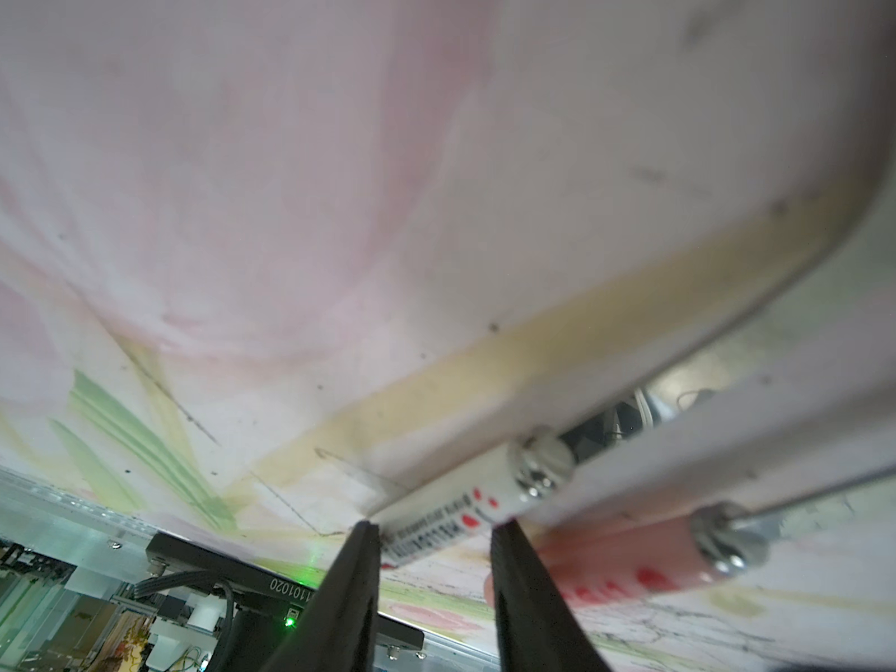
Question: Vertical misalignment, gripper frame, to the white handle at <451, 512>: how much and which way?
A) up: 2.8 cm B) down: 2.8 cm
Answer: A

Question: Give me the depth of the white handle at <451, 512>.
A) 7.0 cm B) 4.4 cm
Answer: A

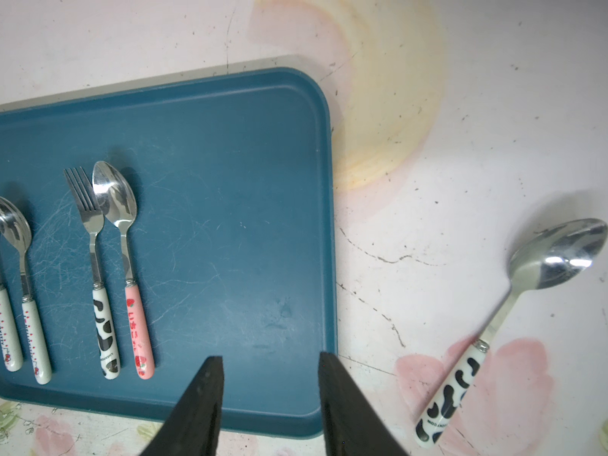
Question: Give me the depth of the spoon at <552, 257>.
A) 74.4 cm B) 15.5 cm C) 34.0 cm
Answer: B

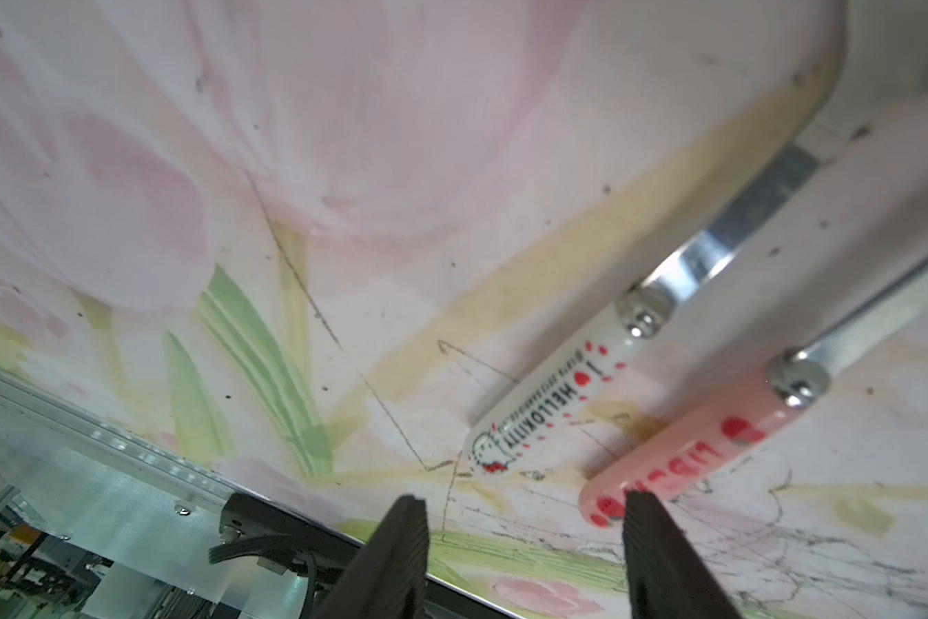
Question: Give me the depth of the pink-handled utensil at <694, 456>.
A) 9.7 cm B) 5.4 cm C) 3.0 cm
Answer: A

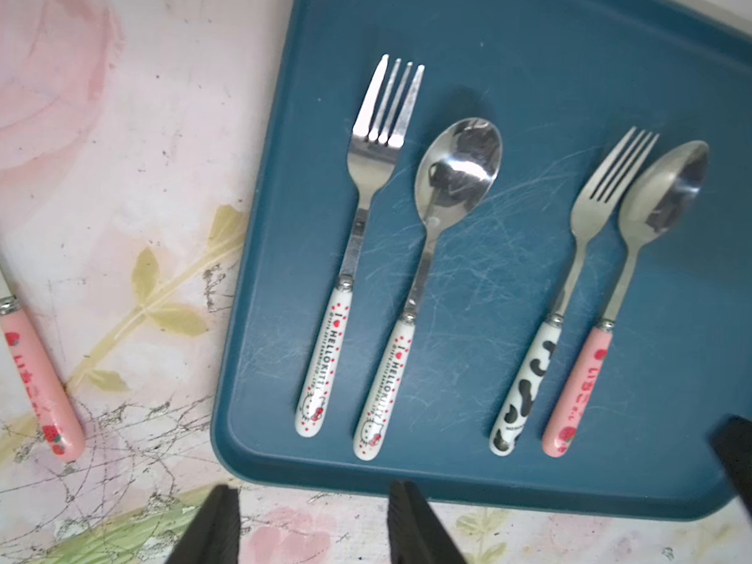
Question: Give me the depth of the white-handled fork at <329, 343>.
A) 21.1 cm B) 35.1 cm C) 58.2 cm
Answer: A

